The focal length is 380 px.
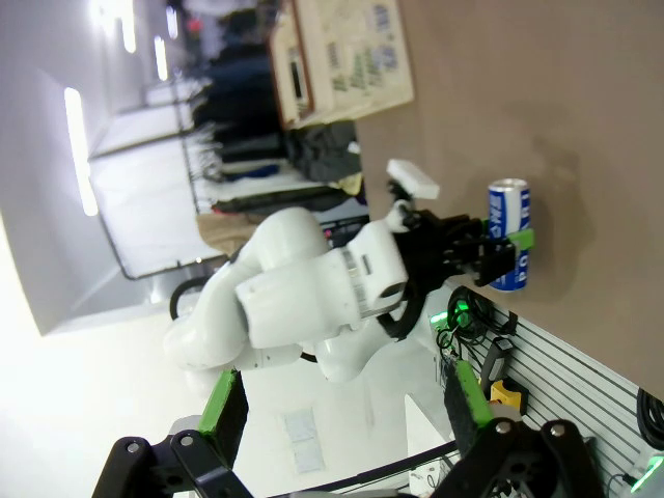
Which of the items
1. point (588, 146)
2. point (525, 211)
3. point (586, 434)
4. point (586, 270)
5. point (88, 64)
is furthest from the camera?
point (88, 64)

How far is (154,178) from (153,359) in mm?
961

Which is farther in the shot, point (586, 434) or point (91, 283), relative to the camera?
point (91, 283)

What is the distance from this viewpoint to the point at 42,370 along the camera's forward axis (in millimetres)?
1433

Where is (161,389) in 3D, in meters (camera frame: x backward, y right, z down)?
(-1.595, -0.807, 0.655)

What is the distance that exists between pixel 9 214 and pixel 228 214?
3.910 feet

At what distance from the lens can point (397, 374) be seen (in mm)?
1899

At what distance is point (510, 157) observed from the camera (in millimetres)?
453

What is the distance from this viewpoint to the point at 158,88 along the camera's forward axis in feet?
5.56

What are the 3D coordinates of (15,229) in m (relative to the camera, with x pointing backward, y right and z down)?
(-1.439, -1.608, -0.112)

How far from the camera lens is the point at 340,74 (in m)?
0.61

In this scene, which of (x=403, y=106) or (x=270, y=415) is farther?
(x=270, y=415)

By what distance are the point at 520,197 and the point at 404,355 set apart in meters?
1.60

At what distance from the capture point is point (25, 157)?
158.6cm

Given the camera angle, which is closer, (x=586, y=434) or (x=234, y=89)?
(x=586, y=434)

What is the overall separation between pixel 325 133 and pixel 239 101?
1.598 ft

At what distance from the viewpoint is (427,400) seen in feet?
3.54

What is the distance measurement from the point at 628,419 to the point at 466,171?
50.1 cm

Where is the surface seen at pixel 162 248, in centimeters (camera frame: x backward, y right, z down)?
(-198.6, -94.8, -1.9)

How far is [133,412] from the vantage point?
5.186ft

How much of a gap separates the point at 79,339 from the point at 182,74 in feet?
4.61

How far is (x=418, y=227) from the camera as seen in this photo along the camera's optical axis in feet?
1.33

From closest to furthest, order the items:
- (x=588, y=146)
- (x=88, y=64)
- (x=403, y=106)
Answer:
(x=588, y=146) → (x=403, y=106) → (x=88, y=64)
